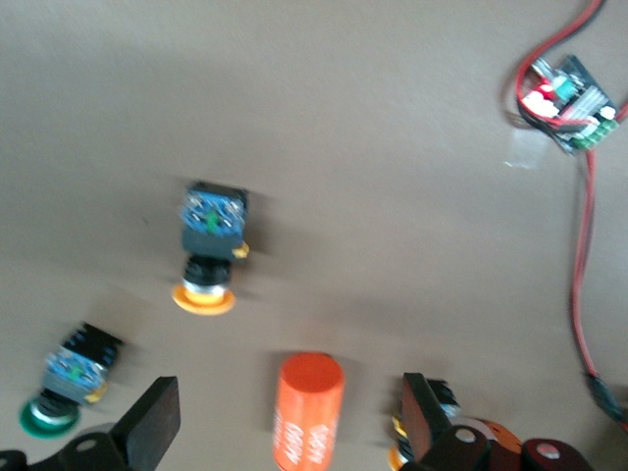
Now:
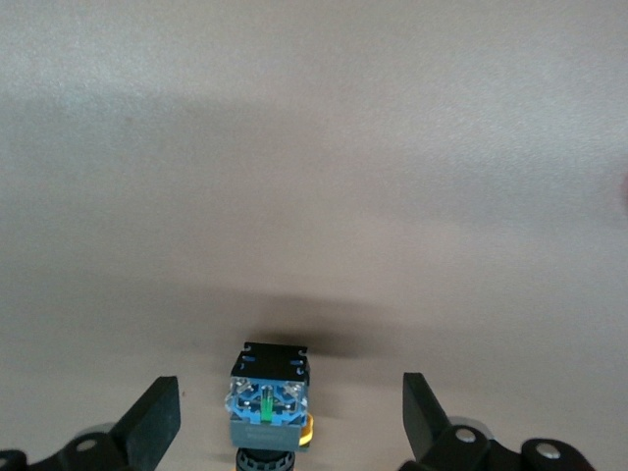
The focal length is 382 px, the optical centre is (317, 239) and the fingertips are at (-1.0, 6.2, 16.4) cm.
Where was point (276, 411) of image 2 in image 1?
[219, 225]
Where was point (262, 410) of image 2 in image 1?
[208, 223]
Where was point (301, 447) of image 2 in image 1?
[237, 260]
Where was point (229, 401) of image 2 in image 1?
[182, 212]
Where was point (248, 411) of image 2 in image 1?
[197, 223]
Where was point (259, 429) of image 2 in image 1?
[205, 238]
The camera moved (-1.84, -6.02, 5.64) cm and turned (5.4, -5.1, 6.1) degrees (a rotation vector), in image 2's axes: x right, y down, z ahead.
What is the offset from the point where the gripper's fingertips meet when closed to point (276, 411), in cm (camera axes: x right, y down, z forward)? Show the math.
Match in image 1: (219, 225)
Lens distortion: small
Corrected for the turn = (219, 225) rotated by (-5.4, 5.1, -6.1) degrees = (255, 269)
Shift in y = 269 − 411 = -142 px
Pixels from centre = 269 − 239 = 30 px
Depth = (focal length × move down − pixels from centre × move ahead) / shift = (382 × (-6.02) − 30 × 5.64) / (-142) = (-2299.64 − 169.2) / (-142) = -2468.84 / (-142) = 17.4 cm
Right of the camera = (x − centre x) × depth / focal length = (276 − 317) × 17.4 / 382 = -1.9 cm
Down from the camera = (y − centre y) × depth / focal length = (411 − 239) × 17.4 / 382 = 7.8 cm
Offset = (right, down, depth) − fingertips = (-1.9, 7.8, 17.4) − (-1.0, 6.2, 16.4) = (-0.9, 1.6, 1.0) cm
Is that point where the fingertips would close? maybe
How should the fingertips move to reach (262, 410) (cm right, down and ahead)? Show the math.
Match in image 1: (208, 223)
Lens distortion: small
Corrected for the turn = (208, 223) rotated by (-5.4, 5.1, -6.1) degrees = (245, 269)
Shift in y = 269 − 410 = -141 px
Pixels from centre = 269 − 239 = 30 px
Depth = (focal length × move down − pixels from centre × move ahead) / shift = (382 × (-6.02) − 30 × 5.64) / (-141) = (-2299.64 − 169.2) / (-141) = -2468.84 / (-141) = 17.5 cm
Right of the camera = (x − centre x) × depth / focal length = (262 − 317) × 17.5 / 382 = -2.5 cm
Down from the camera = (y − centre y) × depth / focal length = (410 − 239) × 17.5 / 382 = 7.8 cm
Offset = (right, down, depth) − fingertips = (-2.5, 7.8, 17.5) − (-1.0, 6.2, 16.4) = (-1.5, 1.6, 1.1) cm
Is that point where the fingertips would close? maybe
